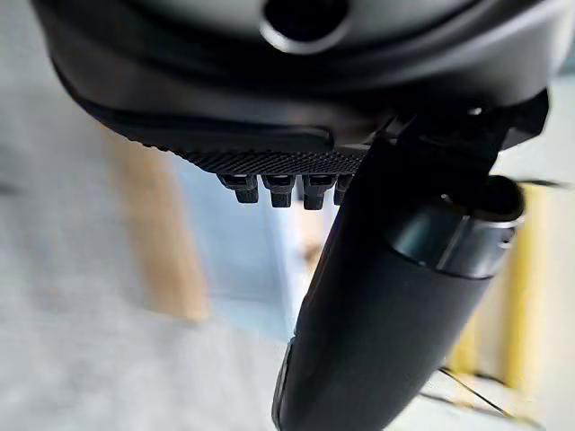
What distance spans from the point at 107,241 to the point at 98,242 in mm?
22

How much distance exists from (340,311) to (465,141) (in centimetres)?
4.2

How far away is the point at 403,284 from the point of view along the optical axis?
0.05m

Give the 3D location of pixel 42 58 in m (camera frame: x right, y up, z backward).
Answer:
(-0.560, 0.367, -0.582)

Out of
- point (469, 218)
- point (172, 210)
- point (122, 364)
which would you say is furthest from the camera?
point (122, 364)

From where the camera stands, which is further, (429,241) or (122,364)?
(122,364)

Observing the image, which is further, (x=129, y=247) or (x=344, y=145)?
(x=129, y=247)

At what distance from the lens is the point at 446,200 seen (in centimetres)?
4.8

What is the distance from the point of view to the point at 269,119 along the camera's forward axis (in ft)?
0.18

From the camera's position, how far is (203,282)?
2.108 ft

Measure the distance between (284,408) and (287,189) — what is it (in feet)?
0.33

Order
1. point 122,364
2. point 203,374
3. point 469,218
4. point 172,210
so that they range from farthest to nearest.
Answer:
point 203,374 → point 122,364 → point 172,210 → point 469,218

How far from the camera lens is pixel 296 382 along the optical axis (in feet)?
0.24

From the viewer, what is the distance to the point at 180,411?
844 mm

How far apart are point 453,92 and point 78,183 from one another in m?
0.80

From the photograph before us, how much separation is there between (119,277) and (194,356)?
1.244 ft

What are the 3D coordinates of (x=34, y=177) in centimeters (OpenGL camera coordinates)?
(-55.0, 10.3, -56.2)

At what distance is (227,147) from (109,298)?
785 mm

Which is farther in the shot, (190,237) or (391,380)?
(190,237)

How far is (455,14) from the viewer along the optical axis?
3.8cm

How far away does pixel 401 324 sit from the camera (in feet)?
0.19

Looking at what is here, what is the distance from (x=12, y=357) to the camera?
512 millimetres

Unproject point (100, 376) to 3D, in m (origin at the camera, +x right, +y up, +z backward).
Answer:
(-0.477, -0.358, -0.650)
